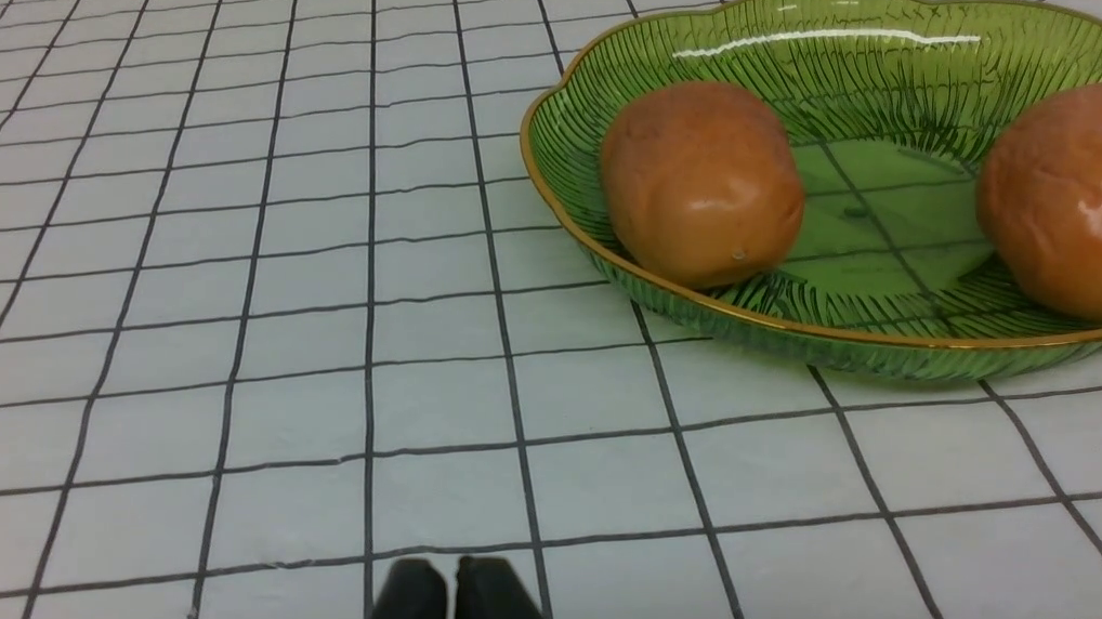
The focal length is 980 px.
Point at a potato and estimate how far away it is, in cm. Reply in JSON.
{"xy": [700, 179], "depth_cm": 30.8}
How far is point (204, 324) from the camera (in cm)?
36.5
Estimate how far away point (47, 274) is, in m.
0.40
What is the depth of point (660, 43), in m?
0.42
